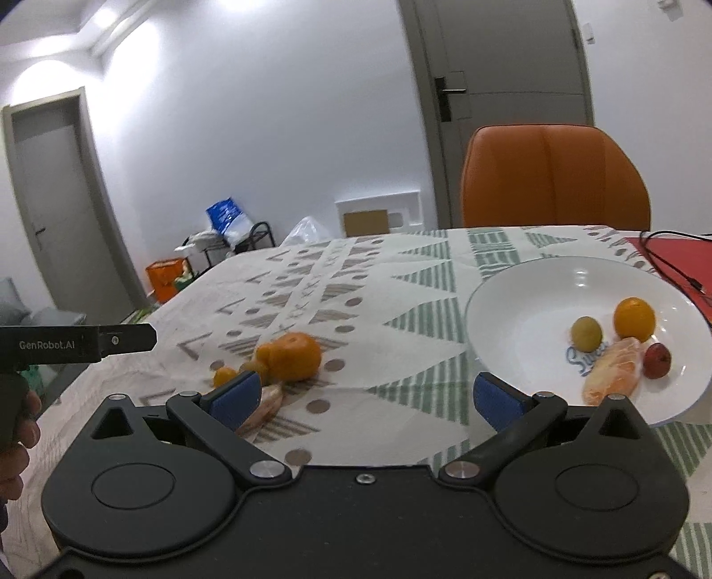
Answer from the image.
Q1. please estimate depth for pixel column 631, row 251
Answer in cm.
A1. Around 30.6 centimetres.

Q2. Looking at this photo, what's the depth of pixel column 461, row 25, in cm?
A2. It's about 117.5 centimetres away.

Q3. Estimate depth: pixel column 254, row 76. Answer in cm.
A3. Somewhere near 154.3 centimetres.

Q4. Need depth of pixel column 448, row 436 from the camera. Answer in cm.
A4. 19.2 centimetres, roughly.

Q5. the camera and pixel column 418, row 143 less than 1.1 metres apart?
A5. no

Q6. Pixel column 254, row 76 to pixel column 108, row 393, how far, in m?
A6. My estimate is 1.893 metres.

